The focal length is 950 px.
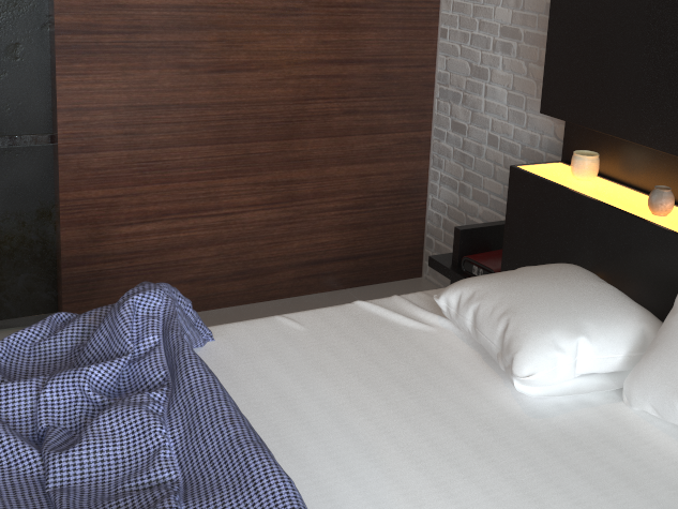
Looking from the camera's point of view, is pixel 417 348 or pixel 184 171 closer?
pixel 417 348

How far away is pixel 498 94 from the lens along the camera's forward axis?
3.52 m

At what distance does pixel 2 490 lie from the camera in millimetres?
1760

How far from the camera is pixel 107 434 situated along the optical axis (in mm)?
1823

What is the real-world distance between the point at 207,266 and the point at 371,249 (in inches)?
28.2

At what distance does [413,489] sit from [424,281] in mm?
2289

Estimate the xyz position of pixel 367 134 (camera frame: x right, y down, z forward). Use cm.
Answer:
(12, -49, 384)

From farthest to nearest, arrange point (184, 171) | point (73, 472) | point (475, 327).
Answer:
point (184, 171), point (475, 327), point (73, 472)

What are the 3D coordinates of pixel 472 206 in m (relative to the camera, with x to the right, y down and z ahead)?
(0.54, -0.19, 3.77)

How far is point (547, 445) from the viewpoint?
2062mm

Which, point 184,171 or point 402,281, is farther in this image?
point 402,281

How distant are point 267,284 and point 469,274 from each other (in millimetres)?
903

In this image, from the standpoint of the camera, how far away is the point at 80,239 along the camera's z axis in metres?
3.47

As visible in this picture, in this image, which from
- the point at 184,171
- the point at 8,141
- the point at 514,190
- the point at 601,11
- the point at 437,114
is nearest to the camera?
the point at 601,11

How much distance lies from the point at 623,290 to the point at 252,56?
167cm

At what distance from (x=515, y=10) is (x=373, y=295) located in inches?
52.3

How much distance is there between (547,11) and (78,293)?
6.41 ft

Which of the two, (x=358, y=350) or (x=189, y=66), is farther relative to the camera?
(x=189, y=66)

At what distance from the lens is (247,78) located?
3538mm

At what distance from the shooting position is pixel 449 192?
3.92 metres

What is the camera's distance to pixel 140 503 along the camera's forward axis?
65.8 inches

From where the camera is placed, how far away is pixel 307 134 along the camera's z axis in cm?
372

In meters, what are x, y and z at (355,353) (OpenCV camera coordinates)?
(0.04, 0.25, 2.46)
